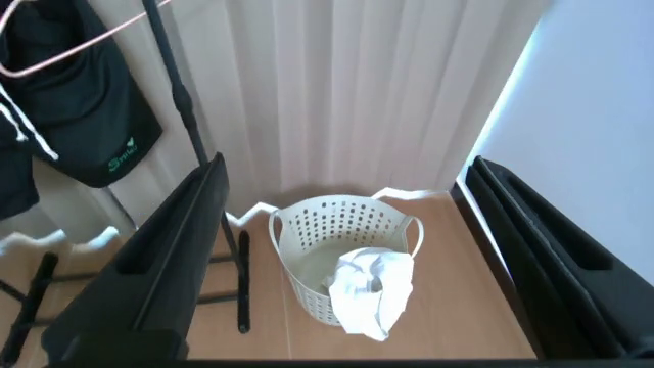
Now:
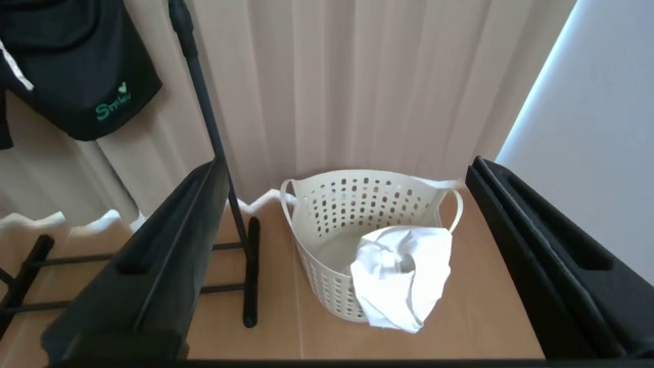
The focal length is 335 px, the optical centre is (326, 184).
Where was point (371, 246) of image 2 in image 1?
[347, 267]
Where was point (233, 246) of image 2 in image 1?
[225, 259]
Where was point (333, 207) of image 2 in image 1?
[315, 225]
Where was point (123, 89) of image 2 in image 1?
[130, 143]
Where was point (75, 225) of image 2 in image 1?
[76, 242]
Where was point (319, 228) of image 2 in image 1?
[303, 243]
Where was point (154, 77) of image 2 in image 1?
[156, 125]
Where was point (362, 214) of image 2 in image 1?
[340, 229]
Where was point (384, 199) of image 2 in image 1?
[360, 218]
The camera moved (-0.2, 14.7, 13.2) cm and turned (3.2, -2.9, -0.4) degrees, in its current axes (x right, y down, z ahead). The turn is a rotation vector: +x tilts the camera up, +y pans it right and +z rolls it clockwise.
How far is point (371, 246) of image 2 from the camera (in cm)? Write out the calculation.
Match in image 1: (347, 267)
Lens distortion: small
Corrected for the turn = (347, 267) rotated by (-3.2, 2.9, 0.4) degrees = (364, 288)
Parallax in y = 288 - 246 = 42 px
Pixels from centre = 288 - 184 = 104 px
Depth = (focal length * move down - pixels from centre * move ahead) / parallax = (335 * 14.7 - 104 * 13.2) / 42 = (4924.5 - 1372.8) / 42 = 3551.7 / 42 = 84.6 cm
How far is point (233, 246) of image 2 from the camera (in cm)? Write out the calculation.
Match in image 1: (225, 259)
Lens distortion: small
Corrected for the turn = (225, 259) rotated by (-3.2, 2.9, 0.4) degrees = (241, 277)
Parallax in y = 277 - 246 = 31 px
Pixels from centre = 277 - 184 = 93 px
Depth = (focal length * move down - pixels from centre * move ahead) / parallax = (335 * 14.7 - 93 * 13.2) / 31 = (4924.5 - 1227.6) / 31 = 3696.9 / 31 = 119.3 cm
